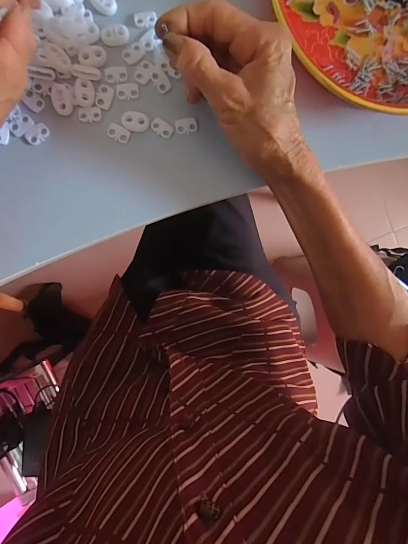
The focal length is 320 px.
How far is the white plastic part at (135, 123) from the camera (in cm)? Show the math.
Opposite edges: (121, 121), (149, 121)
Real size ≈ 2.3 cm
Apparent size = 149 - 121 = 28 px
Depth = focal length × real size / apparent size = 320 × 2.3 / 28 = 26.3 cm
